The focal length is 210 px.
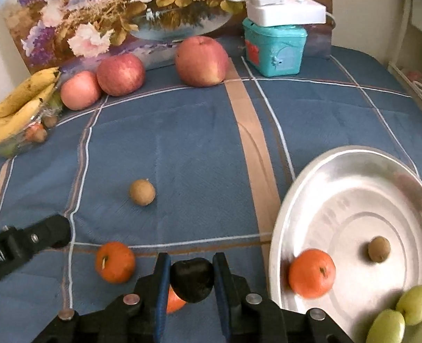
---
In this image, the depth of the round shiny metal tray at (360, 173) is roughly 19.6 centimetres.
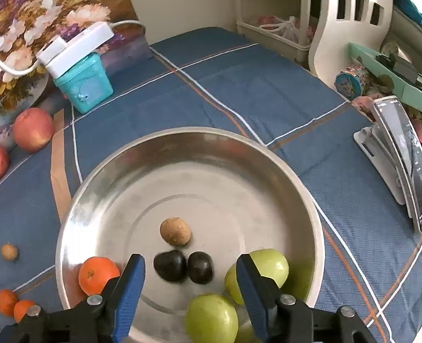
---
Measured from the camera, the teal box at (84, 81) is 28.5 centimetres away.
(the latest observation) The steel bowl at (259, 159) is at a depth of 20.2 centimetres.
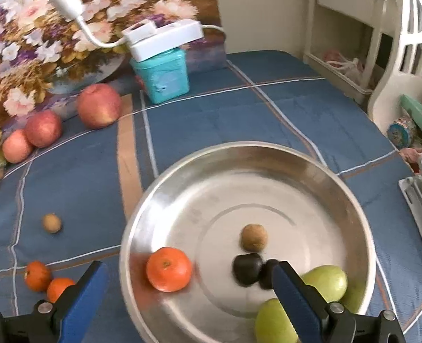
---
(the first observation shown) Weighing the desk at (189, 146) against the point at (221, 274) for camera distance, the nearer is the point at (221, 274).
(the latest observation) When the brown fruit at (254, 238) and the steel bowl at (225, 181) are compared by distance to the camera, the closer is the brown fruit.
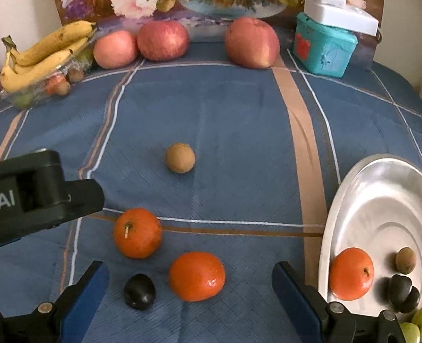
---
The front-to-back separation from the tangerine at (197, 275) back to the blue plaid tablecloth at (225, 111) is 10.8 centimetres.
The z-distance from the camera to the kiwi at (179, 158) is 17.7 centimetres.
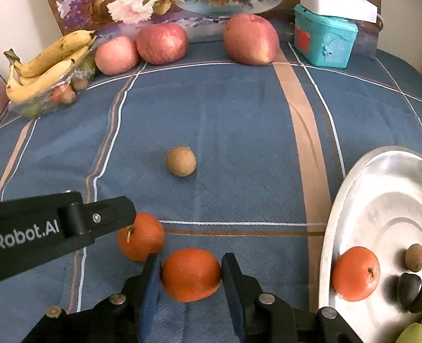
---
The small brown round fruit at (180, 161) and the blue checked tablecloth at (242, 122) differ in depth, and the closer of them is the small brown round fruit.
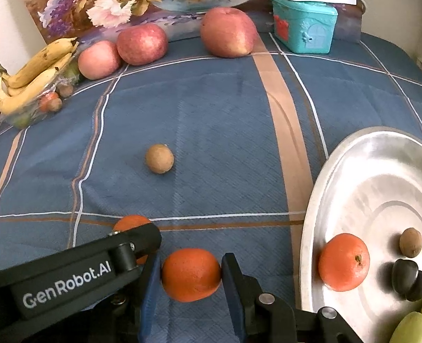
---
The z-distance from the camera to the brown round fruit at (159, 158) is 18.0 centimetres.
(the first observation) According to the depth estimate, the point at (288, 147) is 22.6 centimetres from the camera.
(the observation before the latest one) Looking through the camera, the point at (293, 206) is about 17.0 centimetres away.
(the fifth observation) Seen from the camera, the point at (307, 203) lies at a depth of 17.0 centimetres.
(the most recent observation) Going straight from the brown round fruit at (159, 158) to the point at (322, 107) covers 17.8 centimetres.
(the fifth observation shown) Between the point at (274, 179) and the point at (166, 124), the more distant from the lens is the point at (166, 124).
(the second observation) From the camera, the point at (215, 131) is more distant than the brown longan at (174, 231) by 4.1 centimetres.
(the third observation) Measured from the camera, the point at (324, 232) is 20.1 centimetres away.
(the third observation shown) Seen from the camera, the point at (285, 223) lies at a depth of 21.5 centimetres.
